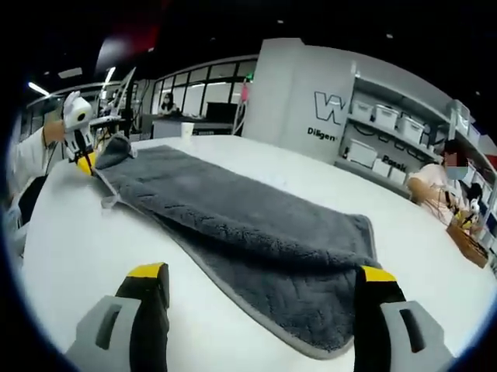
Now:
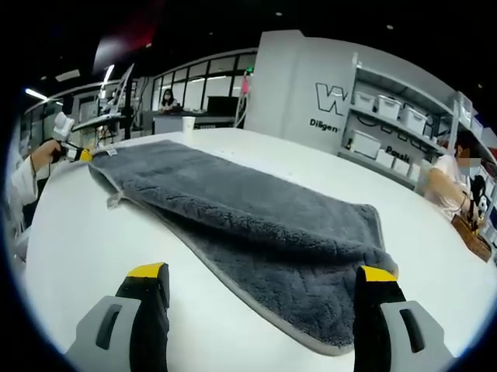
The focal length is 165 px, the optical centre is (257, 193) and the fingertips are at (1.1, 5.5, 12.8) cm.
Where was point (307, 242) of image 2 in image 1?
[300, 253]
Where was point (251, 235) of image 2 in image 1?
[246, 246]
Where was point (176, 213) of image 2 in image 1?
[174, 221]
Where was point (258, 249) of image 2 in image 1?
[253, 258]
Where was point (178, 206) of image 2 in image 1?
[176, 215]
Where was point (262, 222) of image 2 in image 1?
[256, 234]
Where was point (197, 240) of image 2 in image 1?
[195, 247]
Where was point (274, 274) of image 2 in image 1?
[268, 281]
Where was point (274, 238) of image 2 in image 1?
[268, 249]
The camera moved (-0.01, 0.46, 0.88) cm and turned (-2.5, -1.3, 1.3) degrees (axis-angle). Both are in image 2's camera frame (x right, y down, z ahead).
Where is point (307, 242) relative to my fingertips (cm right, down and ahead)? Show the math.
In image 1: (300, 253)
Lens distortion: small
Without the rotation = (300, 253) rotated by (2.5, 1.3, -1.3) degrees = (305, 244)
Shift in x = 305 - 307 = -2 px, too small to triangulate
Depth ≈ 15.4 cm
Right of the camera ≈ 4.9 cm
Down from the camera ≈ 5.0 cm
From the fingertips = (right, down, depth) - fingertips = (4.9, 5.0, 15.4) - (1.1, 5.5, 12.8) = (3.8, -0.5, 2.6) cm
If I closed now, would that point be between the fingertips? no
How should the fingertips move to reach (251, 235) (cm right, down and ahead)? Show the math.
In image 1: (246, 246)
Lens distortion: small
Without the rotation = (246, 246) rotated by (2.5, 1.3, -1.3) degrees = (251, 238)
Shift in y = 238 - 235 = 3 px, too small to triangulate
Depth ≈ 16.0 cm
Right of the camera ≈ -0.7 cm
Down from the camera ≈ 4.3 cm
From the fingertips = (right, down, depth) - fingertips = (-0.7, 4.3, 16.0) - (1.1, 5.5, 12.8) = (-1.8, -1.2, 3.2) cm
If I closed now, would that point be between the fingertips? no
